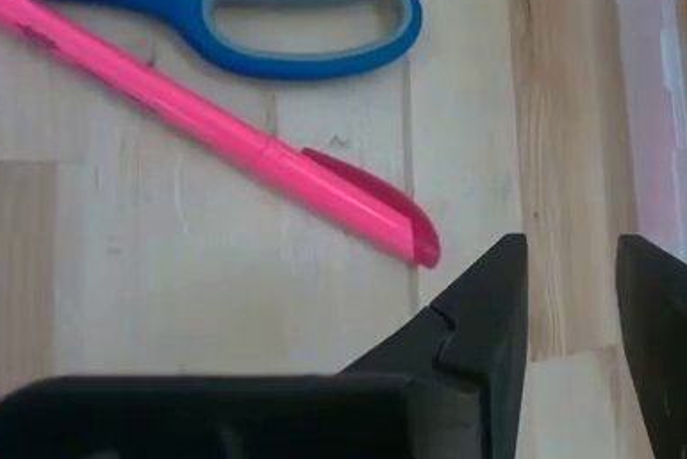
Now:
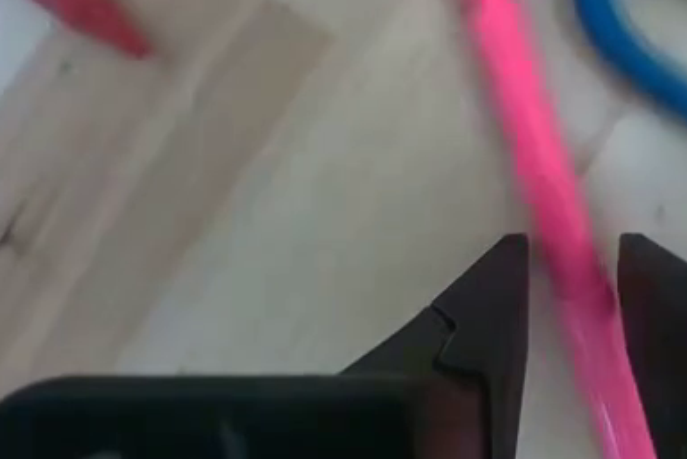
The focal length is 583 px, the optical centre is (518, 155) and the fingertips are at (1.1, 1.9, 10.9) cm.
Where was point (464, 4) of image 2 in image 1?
[108, 83]
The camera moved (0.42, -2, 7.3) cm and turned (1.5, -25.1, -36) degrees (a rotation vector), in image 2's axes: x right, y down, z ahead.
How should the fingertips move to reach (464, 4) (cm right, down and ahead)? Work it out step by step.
In image 1: (108, 83)
Lens distortion: too large to triangulate
Depth by eye ≈ 10.6 cm
Right of the camera = (x − centre x) × depth / focal length = (464 − 518) × 10.6 / 583 = -1.0 cm
Down from the camera = (y − centre y) × depth / focal length = (4 − 155) × 10.6 / 583 = -2.7 cm
Offset = (right, down, depth) − fingertips = (-1.0, -2.7, 10.6) − (1.1, 1.9, 10.9) = (-2.1, -4.6, -0.3) cm
Is that point where the fingertips would close? no
